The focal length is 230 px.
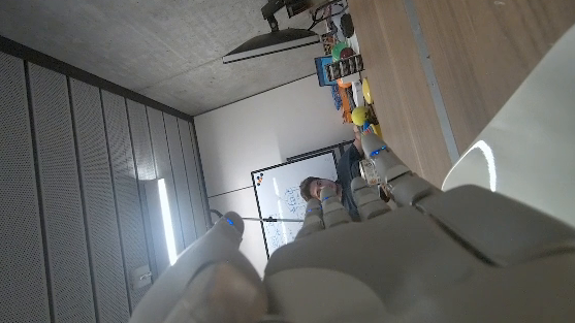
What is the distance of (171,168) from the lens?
2.085m

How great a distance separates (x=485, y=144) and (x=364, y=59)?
400mm

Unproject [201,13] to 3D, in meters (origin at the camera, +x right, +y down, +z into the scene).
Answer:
(-0.487, -0.768, 1.290)

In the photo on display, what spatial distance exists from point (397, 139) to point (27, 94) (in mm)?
1757

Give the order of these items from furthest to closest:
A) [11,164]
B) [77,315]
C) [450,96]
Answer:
[77,315] > [11,164] > [450,96]

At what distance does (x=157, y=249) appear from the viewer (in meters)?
1.678

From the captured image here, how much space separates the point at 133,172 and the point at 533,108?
201.5 centimetres

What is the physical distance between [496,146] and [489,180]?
2.6 centimetres

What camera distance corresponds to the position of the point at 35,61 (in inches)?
48.45

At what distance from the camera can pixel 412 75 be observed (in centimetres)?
29.0

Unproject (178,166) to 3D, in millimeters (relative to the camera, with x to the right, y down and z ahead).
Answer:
(-1059, 46, 2169)

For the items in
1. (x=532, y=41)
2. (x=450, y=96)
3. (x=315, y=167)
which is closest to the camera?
(x=532, y=41)

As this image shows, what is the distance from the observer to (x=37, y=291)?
101.7 centimetres

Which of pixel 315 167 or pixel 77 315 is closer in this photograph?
pixel 77 315

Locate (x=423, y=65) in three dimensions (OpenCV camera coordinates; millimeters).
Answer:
(148, -96, 257)

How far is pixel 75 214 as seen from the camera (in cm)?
124.5

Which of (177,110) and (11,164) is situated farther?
(177,110)

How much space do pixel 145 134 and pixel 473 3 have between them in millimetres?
2157

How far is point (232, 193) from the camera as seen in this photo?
2455mm

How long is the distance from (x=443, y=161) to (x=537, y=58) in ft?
0.481

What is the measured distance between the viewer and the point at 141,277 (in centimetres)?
153.4

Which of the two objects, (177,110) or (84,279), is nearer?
(84,279)

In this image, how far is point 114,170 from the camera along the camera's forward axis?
5.012ft
